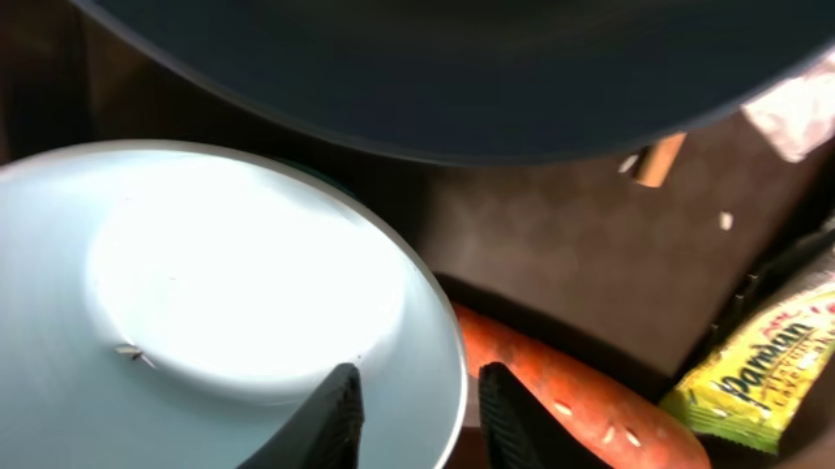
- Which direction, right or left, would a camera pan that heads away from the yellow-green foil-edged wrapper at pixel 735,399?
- Left
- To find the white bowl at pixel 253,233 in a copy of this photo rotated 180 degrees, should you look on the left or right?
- Right
